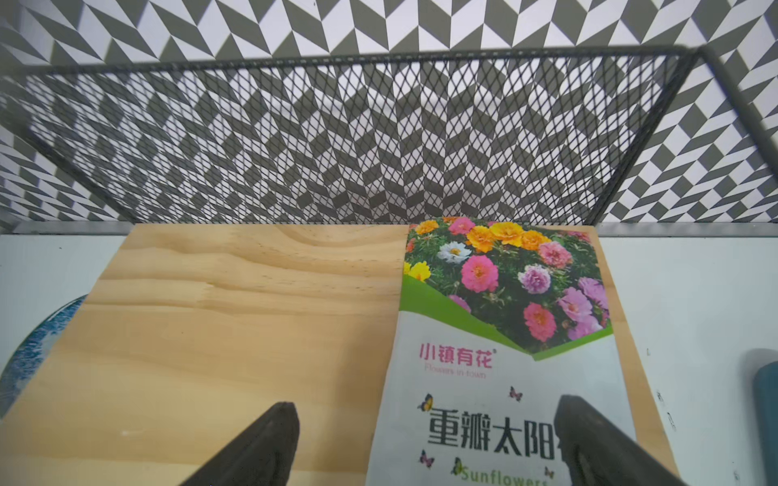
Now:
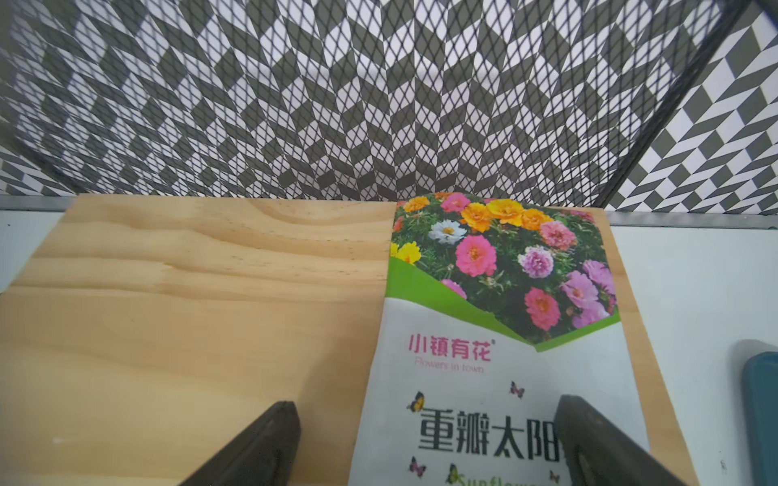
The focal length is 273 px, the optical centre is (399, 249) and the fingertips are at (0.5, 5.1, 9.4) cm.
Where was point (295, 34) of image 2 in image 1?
[312, 74]
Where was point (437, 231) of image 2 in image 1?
[444, 251]
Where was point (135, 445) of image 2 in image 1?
[184, 436]
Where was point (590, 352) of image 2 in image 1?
[584, 362]
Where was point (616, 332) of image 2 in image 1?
[609, 343]
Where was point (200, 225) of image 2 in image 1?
[236, 249]
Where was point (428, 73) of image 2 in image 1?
[429, 101]
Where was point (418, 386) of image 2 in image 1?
[428, 389]
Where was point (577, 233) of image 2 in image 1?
[573, 252]
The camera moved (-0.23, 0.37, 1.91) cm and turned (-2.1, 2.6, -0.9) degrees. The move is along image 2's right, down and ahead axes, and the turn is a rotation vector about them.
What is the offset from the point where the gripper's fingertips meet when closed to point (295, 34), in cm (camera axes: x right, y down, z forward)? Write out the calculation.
In image 1: (312, 74)
Lens distortion: small
Without the rotation = (312, 74) rotated by (2.1, -2.6, 0.9) degrees = (299, 55)
Disparity in y = 55 - 34 = 21 px
Pixels from centre = 55 - 249 = -194 px
Depth = (focal length · move down - pixels from centre · move ahead) / disparity = (273 · 0.37 - (-194) · 1.91) / 21 = (101.01 - (-370.54)) / 21 = 471.55 / 21 = 22.5 cm
Right of the camera ≈ -8.7 cm
Down from the camera ≈ -16.7 cm
Offset = (right, down, depth) - fingertips = (-8.7, -16.7, 22.5) - (0.5, 5.1, 9.4) = (-9.2, -21.8, 13.1) cm
Between the fingers? no
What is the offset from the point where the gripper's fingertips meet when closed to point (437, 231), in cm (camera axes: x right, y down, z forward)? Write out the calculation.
In image 1: (444, 251)
Lens distortion: small, but non-square pixels can throw off triangulation
Depth ≈ 13.4 cm
Right of the camera = (x - centre x) · depth / focal length = (437 - 399) · 13.4 / 273 = 1.9 cm
Down from the camera = (y - centre y) · depth / focal length = (231 - 249) · 13.4 / 273 = -0.9 cm
Offset = (right, down, depth) - fingertips = (1.9, -0.9, 13.4) - (0.5, 5.1, 9.4) = (1.4, -6.0, 4.0) cm
Between the fingers? no
